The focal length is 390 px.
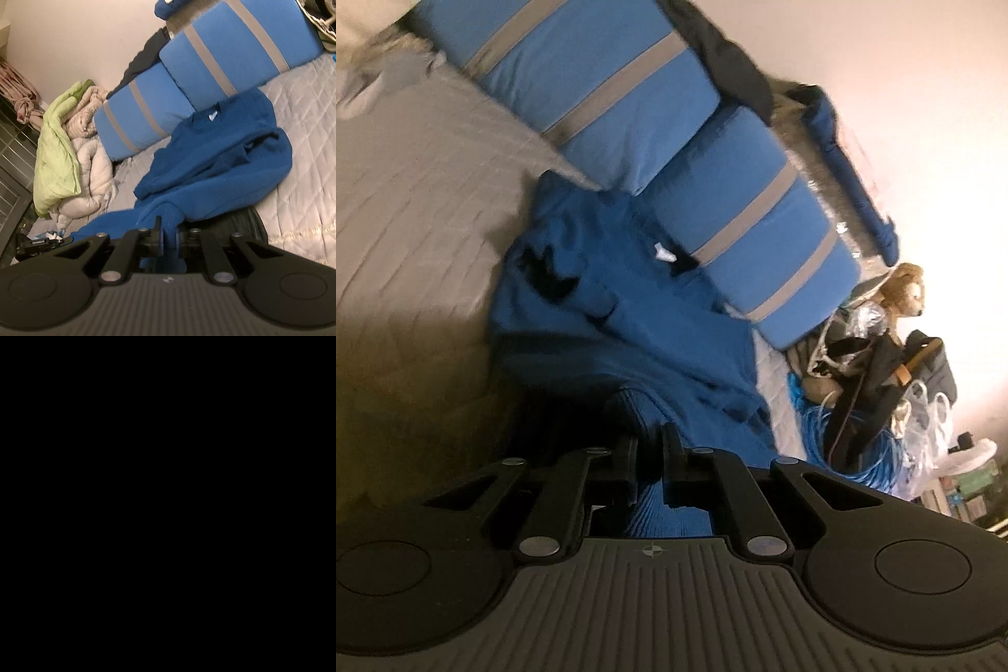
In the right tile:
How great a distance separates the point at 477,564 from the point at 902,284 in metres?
1.42

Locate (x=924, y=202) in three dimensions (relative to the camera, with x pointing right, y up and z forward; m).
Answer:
(0.910, 0.483, 1.095)

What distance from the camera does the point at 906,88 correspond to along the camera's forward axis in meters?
0.81

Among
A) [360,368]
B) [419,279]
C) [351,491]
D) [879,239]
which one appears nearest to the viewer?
[351,491]

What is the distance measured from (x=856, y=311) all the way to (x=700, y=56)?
0.77 metres

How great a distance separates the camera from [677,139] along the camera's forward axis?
0.65 metres

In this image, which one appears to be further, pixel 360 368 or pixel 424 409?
pixel 424 409

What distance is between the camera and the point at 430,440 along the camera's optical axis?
0.22 m

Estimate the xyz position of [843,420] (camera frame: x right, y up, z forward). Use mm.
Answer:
(429, -206, 869)

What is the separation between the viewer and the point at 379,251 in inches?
9.57

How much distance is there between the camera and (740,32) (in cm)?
74.5

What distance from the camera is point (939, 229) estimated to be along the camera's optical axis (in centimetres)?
116.8

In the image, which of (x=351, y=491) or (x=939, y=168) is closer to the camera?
(x=351, y=491)

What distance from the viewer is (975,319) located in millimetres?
1508

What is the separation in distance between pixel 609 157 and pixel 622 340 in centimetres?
38.7

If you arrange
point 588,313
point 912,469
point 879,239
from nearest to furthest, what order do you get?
point 588,313, point 879,239, point 912,469

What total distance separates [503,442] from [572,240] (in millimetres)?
265

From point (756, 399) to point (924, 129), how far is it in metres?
1.08

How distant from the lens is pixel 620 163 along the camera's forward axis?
0.63 meters

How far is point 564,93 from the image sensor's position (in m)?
0.52

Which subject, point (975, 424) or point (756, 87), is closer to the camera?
point (756, 87)

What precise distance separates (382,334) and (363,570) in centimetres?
24.7

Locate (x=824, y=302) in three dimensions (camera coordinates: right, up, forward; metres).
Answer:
(0.395, 0.089, 0.932)
